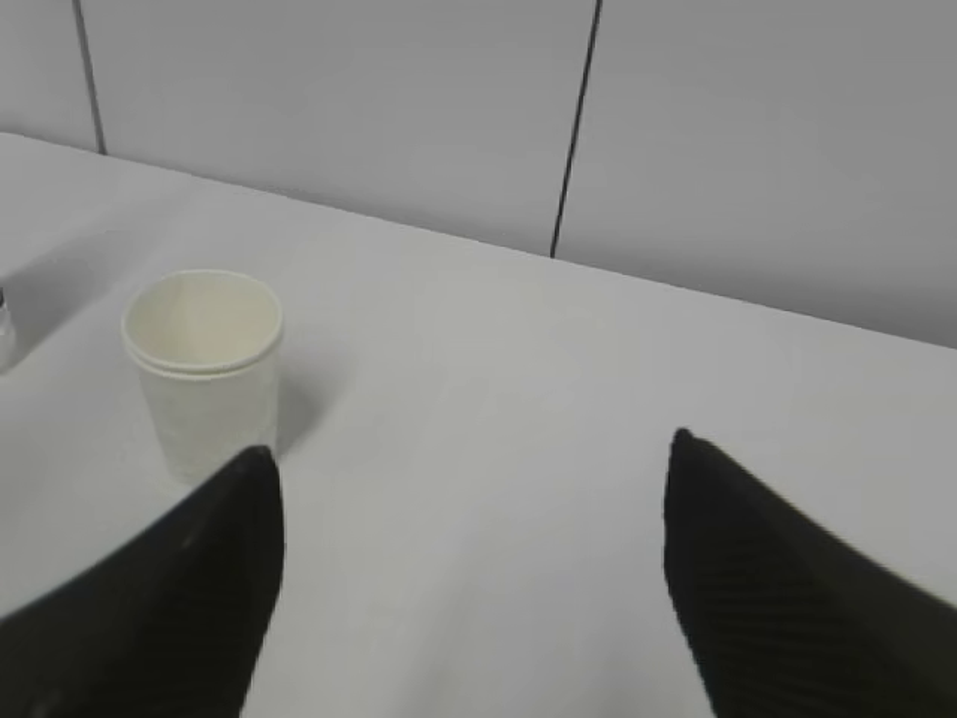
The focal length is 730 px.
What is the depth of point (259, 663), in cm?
29.0
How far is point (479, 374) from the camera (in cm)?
45.0
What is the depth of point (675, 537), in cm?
11.4
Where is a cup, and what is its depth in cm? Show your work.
Position in the image: (205, 367)
Edges: (144, 394), (279, 345)
Apparent size = sqrt((279 - 144)^2 + (394 - 345)^2) = 144 px
Actual size ≈ 6.0 cm
Distance = focal length * actual size / apparent size = 730 * 6.0 / 144 = 30.4 cm
